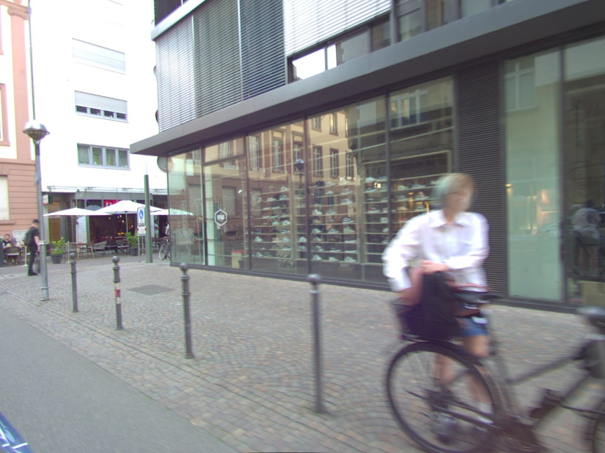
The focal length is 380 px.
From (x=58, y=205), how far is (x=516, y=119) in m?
22.9

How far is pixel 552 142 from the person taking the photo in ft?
18.8

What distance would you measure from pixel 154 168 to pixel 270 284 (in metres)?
18.5

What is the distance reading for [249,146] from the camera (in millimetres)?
10209

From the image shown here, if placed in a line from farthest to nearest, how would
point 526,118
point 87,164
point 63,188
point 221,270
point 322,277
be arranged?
point 87,164 → point 63,188 → point 221,270 → point 322,277 → point 526,118

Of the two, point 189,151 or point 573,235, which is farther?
point 189,151

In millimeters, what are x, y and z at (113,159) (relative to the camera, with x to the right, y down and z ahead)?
(-11549, -3970, 22565)

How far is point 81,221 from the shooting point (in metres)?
20.7

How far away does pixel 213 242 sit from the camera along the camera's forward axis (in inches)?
457

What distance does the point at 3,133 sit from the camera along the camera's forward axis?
59.3 ft

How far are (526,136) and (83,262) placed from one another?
1771 centimetres

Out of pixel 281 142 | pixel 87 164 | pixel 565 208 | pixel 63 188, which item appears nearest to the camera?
pixel 565 208

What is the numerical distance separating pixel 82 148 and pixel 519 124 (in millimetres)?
22059

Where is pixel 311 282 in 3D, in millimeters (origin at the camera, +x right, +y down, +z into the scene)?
(179, 1208, 8392)

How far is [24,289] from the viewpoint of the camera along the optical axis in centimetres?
968

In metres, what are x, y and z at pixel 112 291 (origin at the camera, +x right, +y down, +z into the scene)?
(-4.41, 1.46, 8.55)

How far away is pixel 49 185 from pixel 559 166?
22083 millimetres

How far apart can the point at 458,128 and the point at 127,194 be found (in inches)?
829

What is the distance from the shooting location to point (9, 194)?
18181 mm

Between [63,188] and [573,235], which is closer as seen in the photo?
[573,235]

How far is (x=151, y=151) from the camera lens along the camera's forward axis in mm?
12397

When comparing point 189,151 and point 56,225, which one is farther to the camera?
point 56,225

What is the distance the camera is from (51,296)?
8453 mm
